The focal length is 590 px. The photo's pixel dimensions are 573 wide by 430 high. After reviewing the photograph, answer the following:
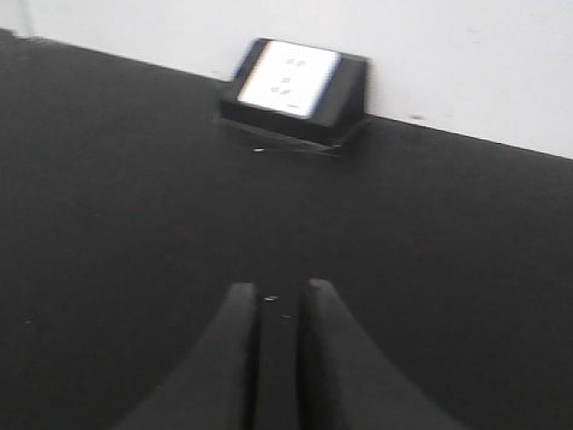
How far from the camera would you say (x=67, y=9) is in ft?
2.777

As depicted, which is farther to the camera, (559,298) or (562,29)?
(562,29)

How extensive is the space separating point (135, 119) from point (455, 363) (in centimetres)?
45.5

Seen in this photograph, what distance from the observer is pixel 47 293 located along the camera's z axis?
0.456 m

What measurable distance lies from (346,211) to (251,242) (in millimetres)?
92

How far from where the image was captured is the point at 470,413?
1.201ft

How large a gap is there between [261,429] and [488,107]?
40.6 cm

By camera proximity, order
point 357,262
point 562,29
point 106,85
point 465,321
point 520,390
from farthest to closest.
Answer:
1. point 106,85
2. point 562,29
3. point 357,262
4. point 465,321
5. point 520,390

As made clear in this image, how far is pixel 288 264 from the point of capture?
0.475 meters

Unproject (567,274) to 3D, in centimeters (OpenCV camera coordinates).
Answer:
(21.3, 4.5, 46.0)

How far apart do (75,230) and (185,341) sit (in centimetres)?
17.1

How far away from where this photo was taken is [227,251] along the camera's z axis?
1.607 feet

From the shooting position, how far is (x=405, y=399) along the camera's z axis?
7.9cm

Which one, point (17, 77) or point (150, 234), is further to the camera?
point (17, 77)

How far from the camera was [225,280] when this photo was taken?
1.518ft

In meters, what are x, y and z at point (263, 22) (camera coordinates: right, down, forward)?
(-0.027, -0.228, 0.687)

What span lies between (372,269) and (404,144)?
0.199 meters

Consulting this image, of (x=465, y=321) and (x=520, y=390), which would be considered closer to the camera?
(x=520, y=390)

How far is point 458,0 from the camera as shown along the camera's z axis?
560 millimetres

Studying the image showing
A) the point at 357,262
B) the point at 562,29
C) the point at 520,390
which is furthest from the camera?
the point at 562,29

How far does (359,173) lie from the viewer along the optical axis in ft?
1.902

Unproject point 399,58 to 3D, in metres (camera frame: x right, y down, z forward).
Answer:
(0.120, -0.167, 0.624)

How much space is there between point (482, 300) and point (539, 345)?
4.9cm
